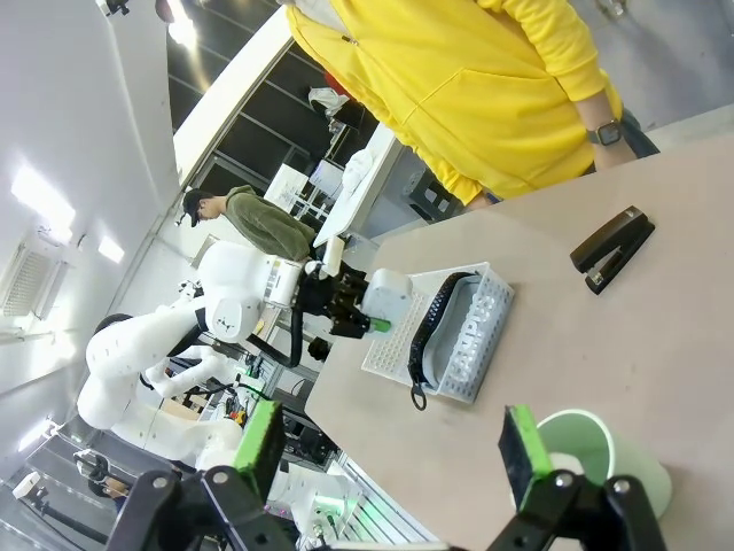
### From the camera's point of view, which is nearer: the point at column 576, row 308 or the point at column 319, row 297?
The point at column 576, row 308.

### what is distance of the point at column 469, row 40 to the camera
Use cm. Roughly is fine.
Around 57 cm.

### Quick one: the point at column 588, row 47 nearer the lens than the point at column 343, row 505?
Yes.

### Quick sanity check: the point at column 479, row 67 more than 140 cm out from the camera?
No.

